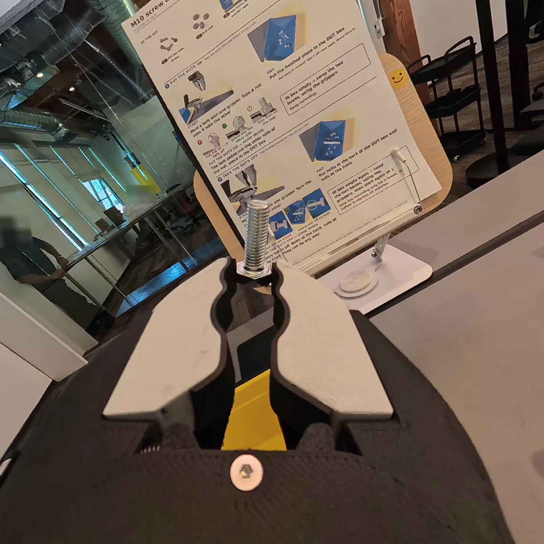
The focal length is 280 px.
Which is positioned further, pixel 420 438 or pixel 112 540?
pixel 420 438

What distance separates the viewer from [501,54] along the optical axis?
13.051 feet

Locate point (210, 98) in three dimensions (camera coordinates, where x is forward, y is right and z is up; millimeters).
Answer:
(395, -91, 246)

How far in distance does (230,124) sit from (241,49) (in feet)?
0.316

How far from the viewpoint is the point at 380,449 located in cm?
5.7

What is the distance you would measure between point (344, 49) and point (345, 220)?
0.735ft

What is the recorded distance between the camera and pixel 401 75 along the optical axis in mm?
404

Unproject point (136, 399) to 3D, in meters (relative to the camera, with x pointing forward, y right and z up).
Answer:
(0.063, -0.033, -0.031)

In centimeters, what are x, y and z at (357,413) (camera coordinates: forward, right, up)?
(6.4, 1.9, -3.3)

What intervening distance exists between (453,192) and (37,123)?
574.0cm

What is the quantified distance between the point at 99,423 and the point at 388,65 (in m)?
0.508

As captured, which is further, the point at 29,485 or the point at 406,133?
the point at 406,133

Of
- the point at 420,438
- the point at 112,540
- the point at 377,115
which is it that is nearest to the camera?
the point at 112,540

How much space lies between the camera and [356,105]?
1.315ft

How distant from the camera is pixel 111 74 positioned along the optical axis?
470.8 cm

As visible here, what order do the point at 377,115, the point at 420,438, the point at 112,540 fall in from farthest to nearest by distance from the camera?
the point at 377,115 → the point at 420,438 → the point at 112,540

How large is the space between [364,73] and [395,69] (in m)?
0.046

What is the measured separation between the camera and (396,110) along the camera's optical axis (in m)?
0.405

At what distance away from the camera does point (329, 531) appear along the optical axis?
0.139 feet

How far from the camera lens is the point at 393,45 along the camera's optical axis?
2489 millimetres

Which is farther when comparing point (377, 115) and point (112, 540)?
point (377, 115)

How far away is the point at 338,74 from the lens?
1.288ft

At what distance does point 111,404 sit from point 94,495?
0.069 ft
